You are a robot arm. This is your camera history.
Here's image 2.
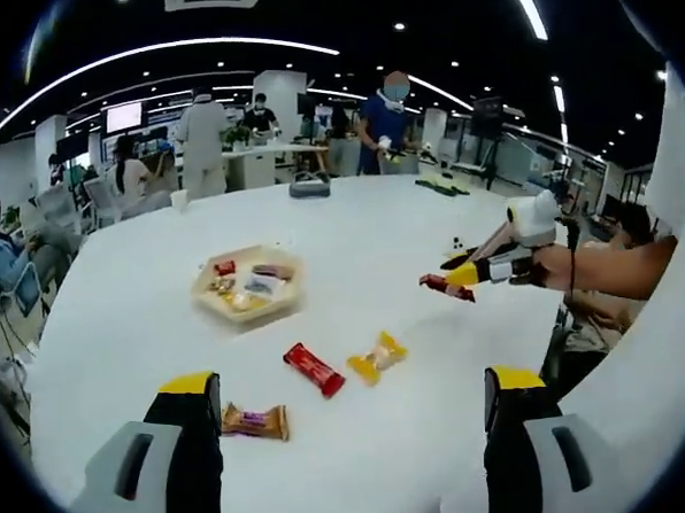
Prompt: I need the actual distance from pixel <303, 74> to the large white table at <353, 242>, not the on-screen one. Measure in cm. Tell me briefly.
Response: Close to 597.2 centimeters.

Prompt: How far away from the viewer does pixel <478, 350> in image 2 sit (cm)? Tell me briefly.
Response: Around 32.3 centimeters.

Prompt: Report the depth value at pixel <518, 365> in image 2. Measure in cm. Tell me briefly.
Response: About 28.7 centimeters from the camera.

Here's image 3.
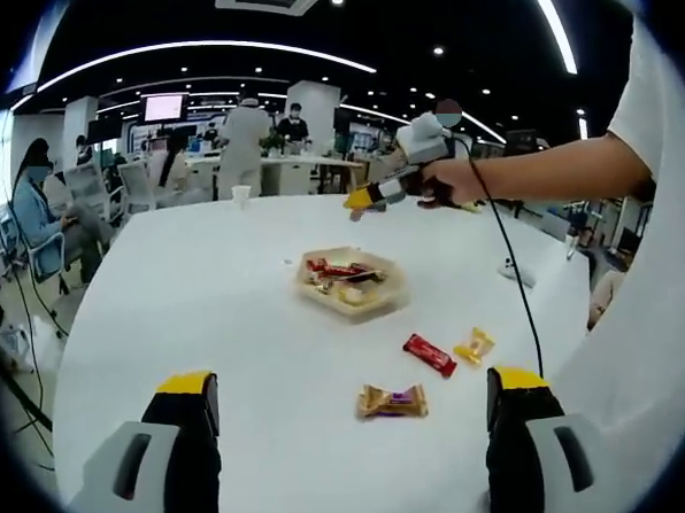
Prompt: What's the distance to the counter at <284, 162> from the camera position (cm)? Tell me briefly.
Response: Somewhere near 259.1 centimeters.

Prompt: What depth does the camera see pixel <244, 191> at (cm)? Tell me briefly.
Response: 80.8 centimeters, roughly.

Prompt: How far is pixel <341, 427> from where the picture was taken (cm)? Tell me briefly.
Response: About 21.6 centimeters from the camera.

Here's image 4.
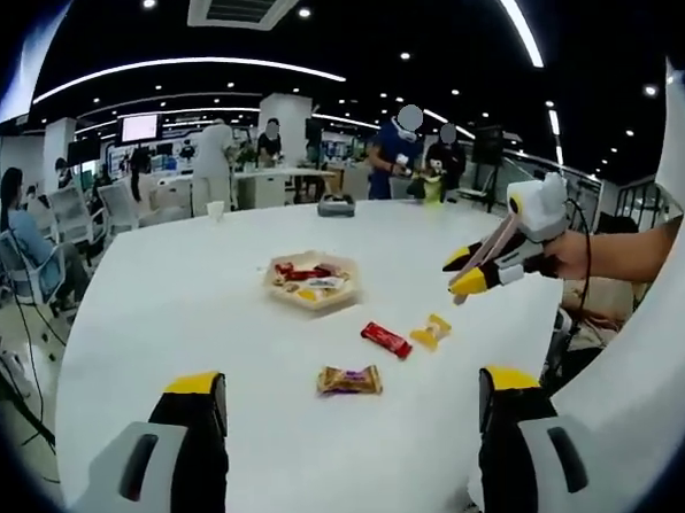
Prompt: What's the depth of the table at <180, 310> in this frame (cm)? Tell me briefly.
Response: Roughly 37.8 centimeters.

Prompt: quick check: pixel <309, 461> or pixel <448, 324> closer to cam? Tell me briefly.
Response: Pixel <309, 461>.

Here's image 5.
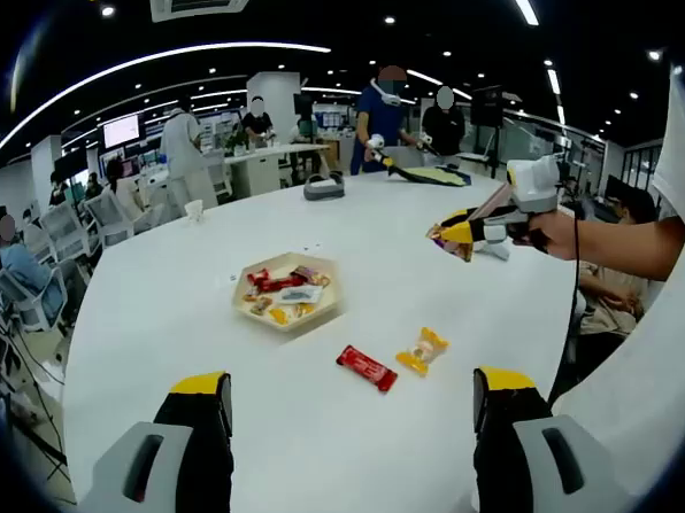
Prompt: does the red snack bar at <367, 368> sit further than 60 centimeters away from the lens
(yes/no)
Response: no

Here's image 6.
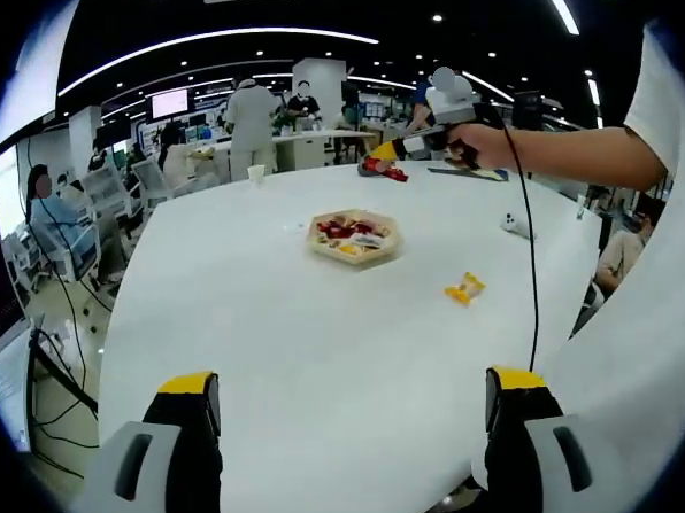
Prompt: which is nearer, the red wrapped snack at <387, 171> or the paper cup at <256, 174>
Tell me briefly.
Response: It looks like the red wrapped snack is nearer.

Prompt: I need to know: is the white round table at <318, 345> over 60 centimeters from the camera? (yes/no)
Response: no

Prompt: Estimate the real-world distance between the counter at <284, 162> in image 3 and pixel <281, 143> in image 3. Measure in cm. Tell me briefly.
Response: About 59.6 centimeters, straight-line.

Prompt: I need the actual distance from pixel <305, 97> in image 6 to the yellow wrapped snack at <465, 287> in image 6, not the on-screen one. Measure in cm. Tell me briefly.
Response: Roughly 429.4 centimeters in a straight line.

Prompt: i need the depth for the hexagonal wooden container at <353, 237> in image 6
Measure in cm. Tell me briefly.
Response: The depth is 52.2 centimeters.

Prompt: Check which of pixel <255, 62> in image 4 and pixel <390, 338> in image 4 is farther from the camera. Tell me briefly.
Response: I'd go with pixel <255, 62> in image 4.

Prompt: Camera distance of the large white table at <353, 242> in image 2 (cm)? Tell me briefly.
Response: About 61.8 centimeters from the camera.

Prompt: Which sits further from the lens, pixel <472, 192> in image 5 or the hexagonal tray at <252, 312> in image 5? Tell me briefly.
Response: That would be pixel <472, 192> in image 5.

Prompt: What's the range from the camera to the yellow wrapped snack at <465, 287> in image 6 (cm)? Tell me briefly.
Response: It's about 38.6 centimeters away.

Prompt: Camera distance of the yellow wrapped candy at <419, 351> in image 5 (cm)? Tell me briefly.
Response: 31.5 centimeters or so.

